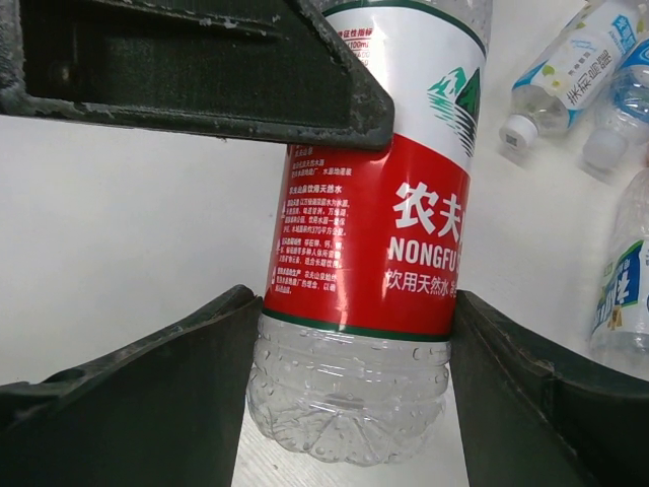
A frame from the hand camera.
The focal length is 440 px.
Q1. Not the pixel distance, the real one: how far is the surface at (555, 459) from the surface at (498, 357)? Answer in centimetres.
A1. Just about 2.7 centimetres.

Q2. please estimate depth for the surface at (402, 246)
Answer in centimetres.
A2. I'd say 11.2 centimetres.

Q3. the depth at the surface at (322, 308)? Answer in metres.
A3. It's 0.112 metres away.

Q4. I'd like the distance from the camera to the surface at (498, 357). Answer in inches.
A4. Somewhere near 3.5 inches.

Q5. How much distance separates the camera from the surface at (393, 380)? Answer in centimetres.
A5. 11.1 centimetres or so.

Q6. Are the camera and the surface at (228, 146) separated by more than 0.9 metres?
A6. No.

